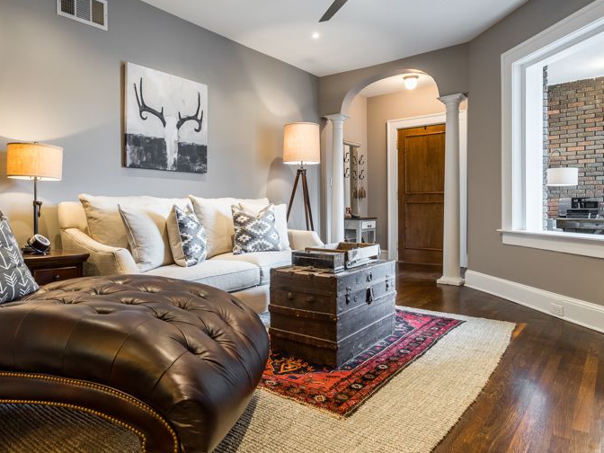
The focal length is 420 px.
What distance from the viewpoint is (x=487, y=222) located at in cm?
444

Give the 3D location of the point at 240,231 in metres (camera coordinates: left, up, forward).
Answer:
(0.53, -0.04, 3.52)

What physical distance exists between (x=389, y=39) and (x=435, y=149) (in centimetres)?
232

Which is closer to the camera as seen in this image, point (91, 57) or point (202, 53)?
point (91, 57)

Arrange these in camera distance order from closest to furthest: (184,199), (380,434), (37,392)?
1. (37,392)
2. (380,434)
3. (184,199)

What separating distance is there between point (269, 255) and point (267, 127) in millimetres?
2041

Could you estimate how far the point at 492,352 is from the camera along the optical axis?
8.44 feet

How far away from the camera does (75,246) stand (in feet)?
8.68

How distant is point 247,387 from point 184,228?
1.84 m

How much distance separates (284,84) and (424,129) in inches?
96.3

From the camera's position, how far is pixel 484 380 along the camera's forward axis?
217 centimetres

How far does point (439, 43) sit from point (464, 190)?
2.04 m

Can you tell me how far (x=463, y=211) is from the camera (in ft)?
18.9

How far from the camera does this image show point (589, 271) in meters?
3.22

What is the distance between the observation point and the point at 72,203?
9.58ft

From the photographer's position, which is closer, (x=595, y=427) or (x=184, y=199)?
(x=595, y=427)

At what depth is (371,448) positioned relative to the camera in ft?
5.04

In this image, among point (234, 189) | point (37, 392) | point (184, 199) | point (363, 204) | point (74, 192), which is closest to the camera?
point (37, 392)

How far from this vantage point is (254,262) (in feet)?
10.5

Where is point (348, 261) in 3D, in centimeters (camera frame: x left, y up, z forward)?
(-26, -19, 242)

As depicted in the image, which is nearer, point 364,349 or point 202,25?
point 364,349

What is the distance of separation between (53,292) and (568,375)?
253 cm

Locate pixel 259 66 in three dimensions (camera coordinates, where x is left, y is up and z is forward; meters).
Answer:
(0.50, 1.85, 4.74)
